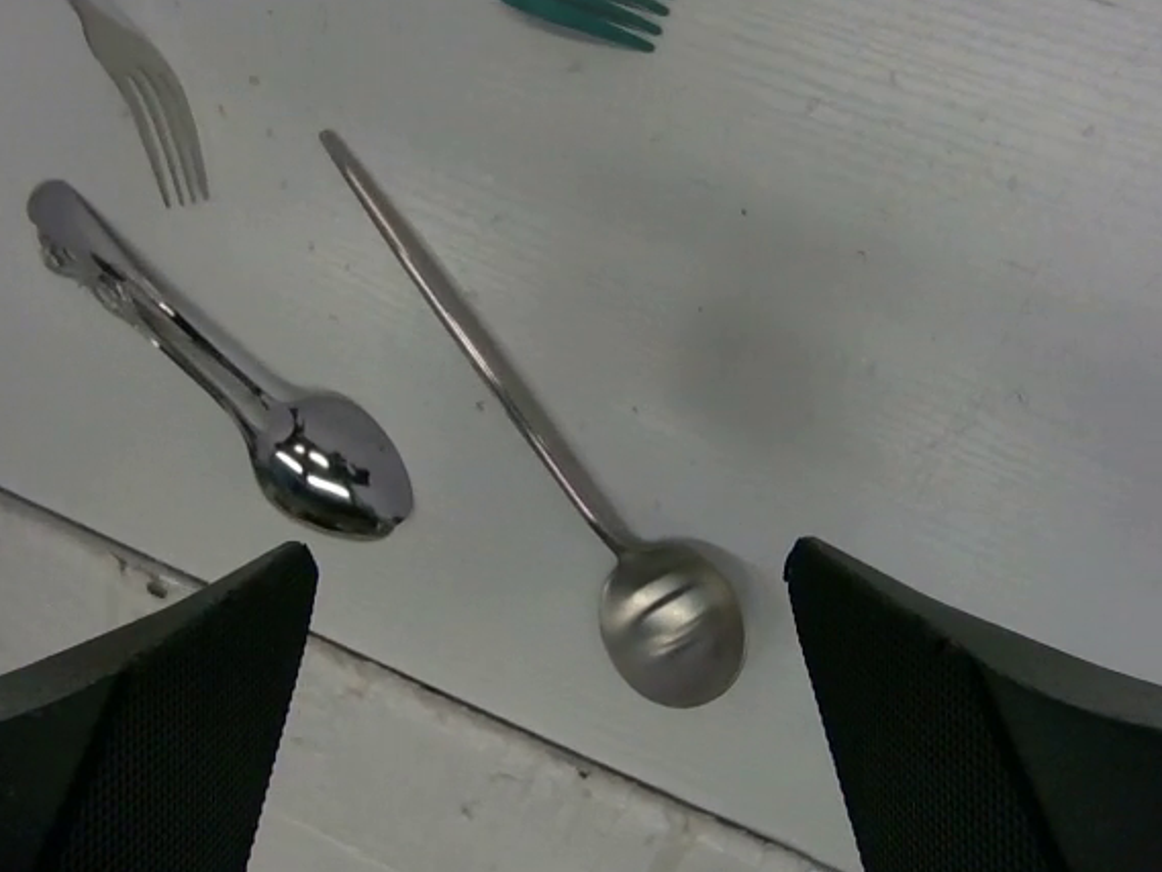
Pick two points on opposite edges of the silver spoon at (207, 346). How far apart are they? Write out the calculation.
True size ≈ 17.0 cm
Edges: (42, 181), (390, 529)
Size in pixels = sqrt((390 - 42)^2 + (529 - 181)^2) = 492 px
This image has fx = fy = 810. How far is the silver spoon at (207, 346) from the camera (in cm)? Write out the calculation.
Depth = focal length * true size / size in pixels = 810 * 17.0 / 492 = 28.0 cm
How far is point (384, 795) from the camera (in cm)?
32.3
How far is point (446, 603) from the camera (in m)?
0.290
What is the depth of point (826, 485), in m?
0.242
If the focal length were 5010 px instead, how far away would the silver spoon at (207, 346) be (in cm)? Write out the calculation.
Depth = focal length * true size / size in pixels = 5010 * 17.0 / 492 = 173.1 cm
